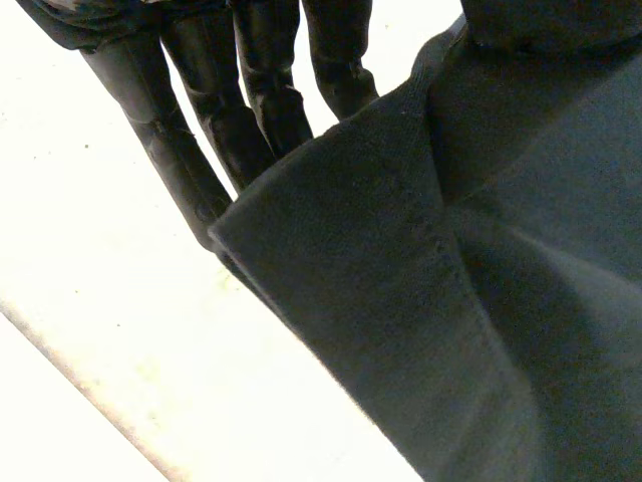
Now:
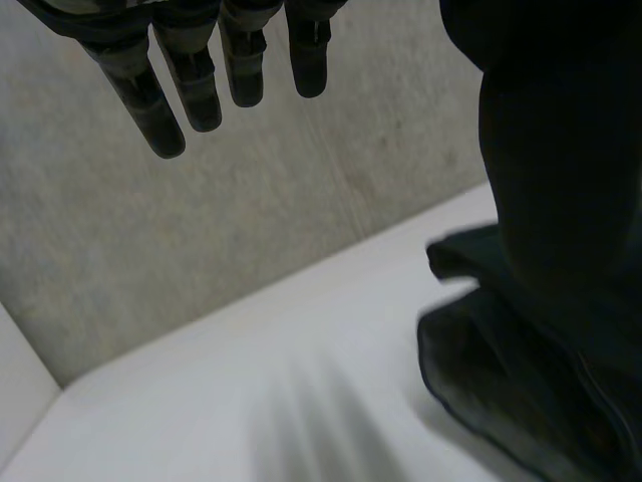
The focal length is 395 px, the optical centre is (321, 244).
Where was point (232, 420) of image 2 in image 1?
out of view
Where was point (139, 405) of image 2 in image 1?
out of view
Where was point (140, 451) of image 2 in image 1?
out of view
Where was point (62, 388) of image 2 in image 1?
out of view
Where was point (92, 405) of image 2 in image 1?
out of view
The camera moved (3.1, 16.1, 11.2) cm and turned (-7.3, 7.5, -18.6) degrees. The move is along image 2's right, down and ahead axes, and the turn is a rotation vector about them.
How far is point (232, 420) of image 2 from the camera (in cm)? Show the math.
Match in image 1: out of view, so can't triangulate
Depth by eye ~ 43.5 cm
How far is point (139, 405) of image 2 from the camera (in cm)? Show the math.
Match in image 1: out of view, so can't triangulate
Depth by eye ~ 50.9 cm
